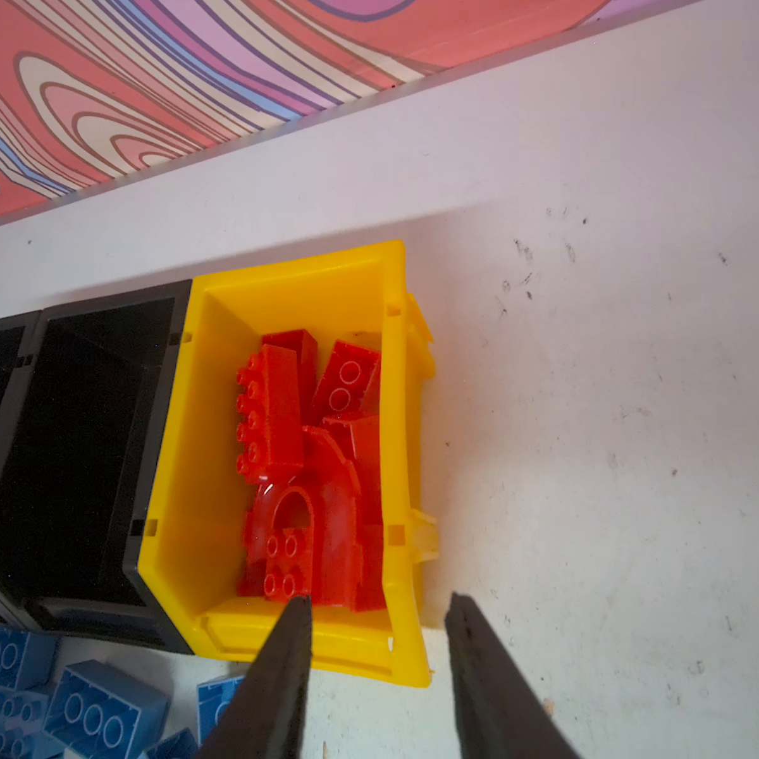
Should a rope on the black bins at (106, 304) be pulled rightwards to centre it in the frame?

yes

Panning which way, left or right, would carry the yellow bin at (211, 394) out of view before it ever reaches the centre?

right

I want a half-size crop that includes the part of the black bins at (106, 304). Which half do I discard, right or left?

right

